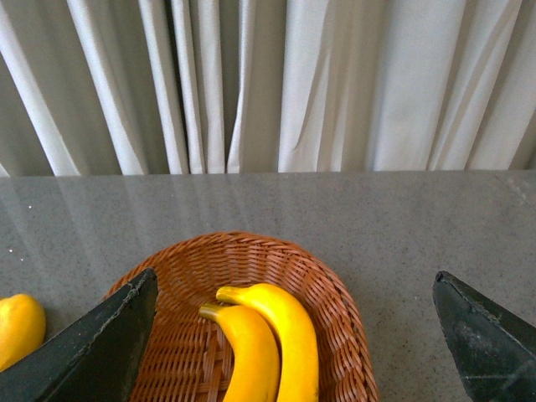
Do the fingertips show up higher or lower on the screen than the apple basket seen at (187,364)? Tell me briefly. The fingertips are higher in the shot.
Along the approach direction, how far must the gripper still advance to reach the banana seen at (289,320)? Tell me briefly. Still 13.4 cm.
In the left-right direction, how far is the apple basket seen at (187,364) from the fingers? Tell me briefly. Estimate: 8.3 cm left.
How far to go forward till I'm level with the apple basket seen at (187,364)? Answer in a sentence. That'd be 11.6 cm.
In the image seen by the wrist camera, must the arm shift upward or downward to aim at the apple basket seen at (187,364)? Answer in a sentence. The gripper should go down.
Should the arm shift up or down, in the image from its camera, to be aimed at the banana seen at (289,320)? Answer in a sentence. It's down.
